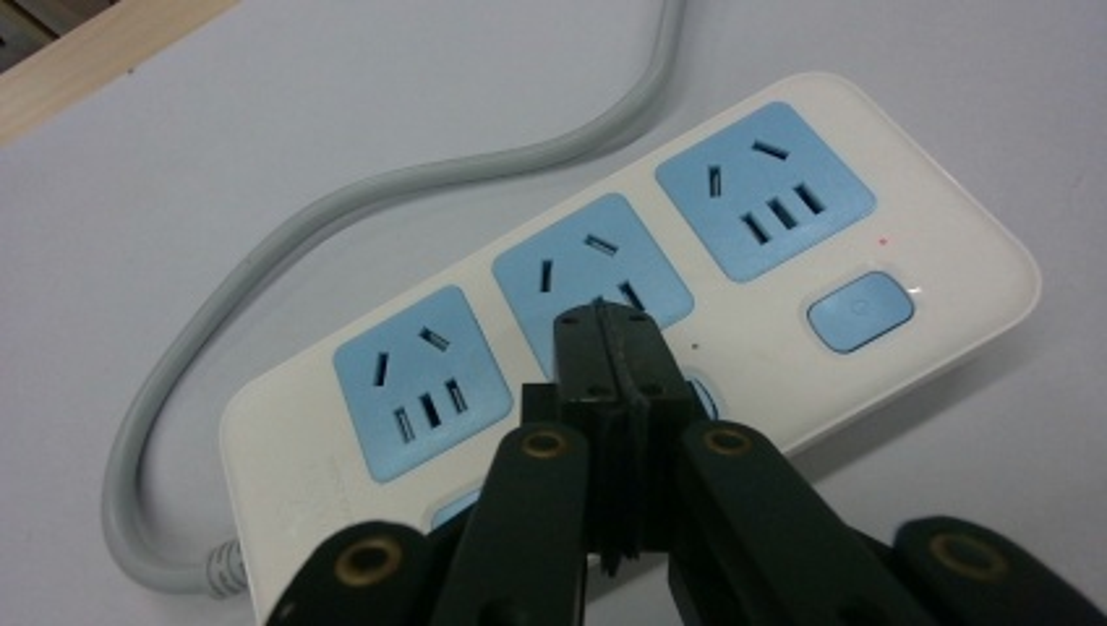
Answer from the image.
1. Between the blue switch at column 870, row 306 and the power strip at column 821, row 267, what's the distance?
12 mm
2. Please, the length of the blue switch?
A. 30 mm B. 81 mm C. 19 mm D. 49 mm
C
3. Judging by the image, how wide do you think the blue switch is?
11 mm
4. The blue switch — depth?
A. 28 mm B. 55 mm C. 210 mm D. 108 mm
D
